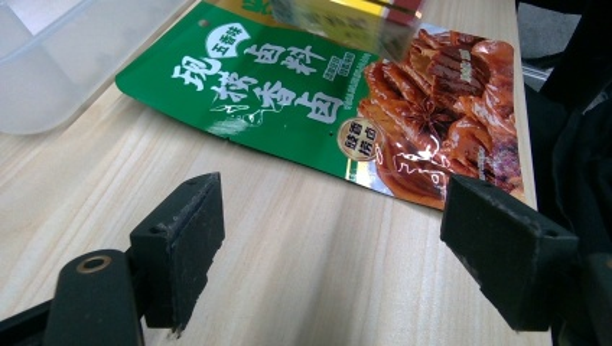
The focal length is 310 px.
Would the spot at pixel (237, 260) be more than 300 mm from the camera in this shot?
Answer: No.
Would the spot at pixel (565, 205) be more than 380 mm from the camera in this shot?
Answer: No.
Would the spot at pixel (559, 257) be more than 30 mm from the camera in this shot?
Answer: Yes.
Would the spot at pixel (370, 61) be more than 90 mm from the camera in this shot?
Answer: Yes.
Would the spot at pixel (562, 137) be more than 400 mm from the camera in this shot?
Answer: No.
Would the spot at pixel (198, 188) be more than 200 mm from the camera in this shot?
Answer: No.
